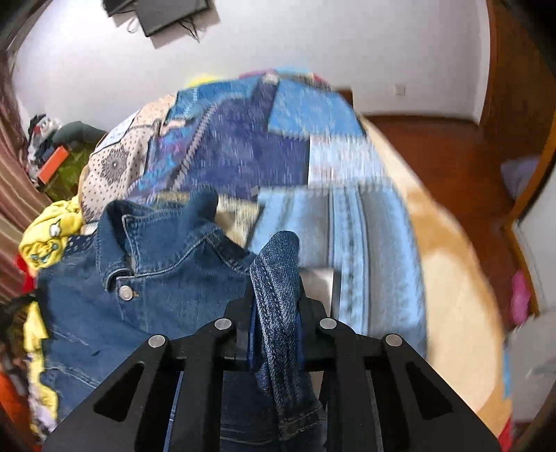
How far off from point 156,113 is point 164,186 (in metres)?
0.335

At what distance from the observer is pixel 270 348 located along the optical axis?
3.15 inches

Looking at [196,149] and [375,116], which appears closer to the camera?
[196,149]

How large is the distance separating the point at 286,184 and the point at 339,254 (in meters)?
0.146

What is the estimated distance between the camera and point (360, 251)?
0.197 metres

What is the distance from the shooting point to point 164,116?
0.464 meters

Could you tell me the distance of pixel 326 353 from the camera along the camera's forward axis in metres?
0.064

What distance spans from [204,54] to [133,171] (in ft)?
3.111

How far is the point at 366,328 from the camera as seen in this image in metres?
0.153

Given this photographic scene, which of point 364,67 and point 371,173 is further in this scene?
point 364,67

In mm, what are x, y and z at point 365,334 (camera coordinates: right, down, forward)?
(78, 87, 150)

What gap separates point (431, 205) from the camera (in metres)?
0.210

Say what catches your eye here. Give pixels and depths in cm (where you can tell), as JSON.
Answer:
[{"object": "patchwork quilt", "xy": [278, 146], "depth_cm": 36.5}, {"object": "metal snap button", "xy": [126, 293]}]

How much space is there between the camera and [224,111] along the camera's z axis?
37.9cm

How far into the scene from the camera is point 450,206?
757 millimetres

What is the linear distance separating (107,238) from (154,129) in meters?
0.372

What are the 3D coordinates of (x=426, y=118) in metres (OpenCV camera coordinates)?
(1.184, -0.852, 1.142)

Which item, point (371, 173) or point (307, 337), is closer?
point (307, 337)
